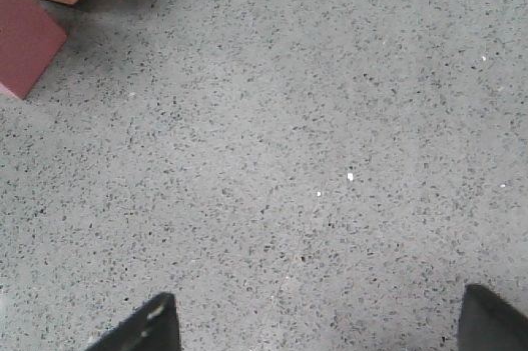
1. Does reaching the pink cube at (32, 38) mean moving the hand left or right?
left
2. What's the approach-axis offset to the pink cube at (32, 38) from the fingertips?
26.1 cm
